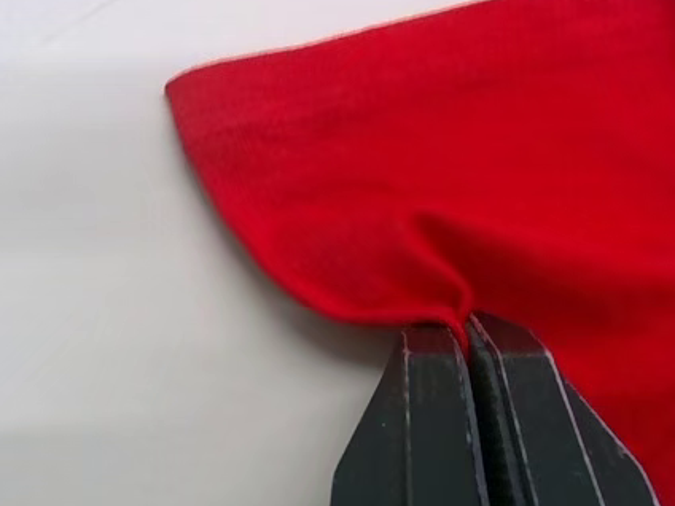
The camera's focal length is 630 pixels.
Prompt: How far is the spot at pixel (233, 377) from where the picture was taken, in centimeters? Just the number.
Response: 9.8

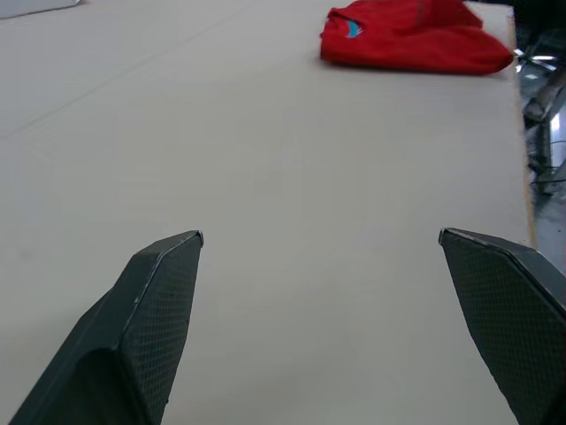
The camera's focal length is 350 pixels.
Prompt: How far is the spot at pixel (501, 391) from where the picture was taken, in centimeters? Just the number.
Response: 7.3

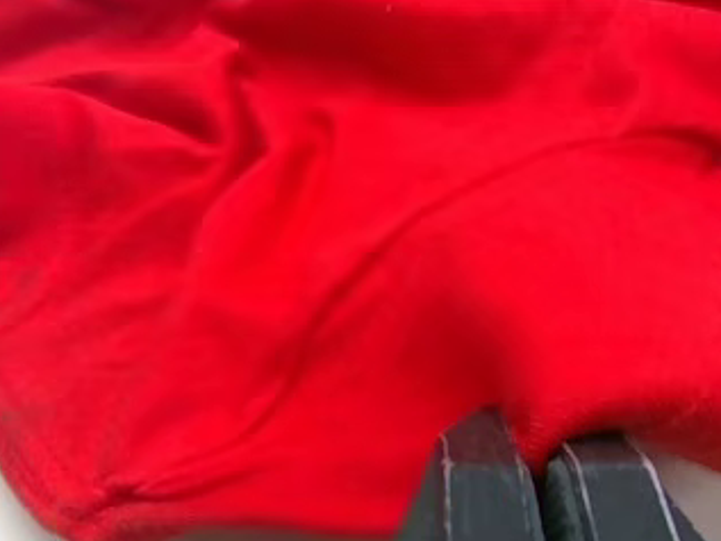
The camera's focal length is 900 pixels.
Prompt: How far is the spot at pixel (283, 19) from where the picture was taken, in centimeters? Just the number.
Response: 21.2

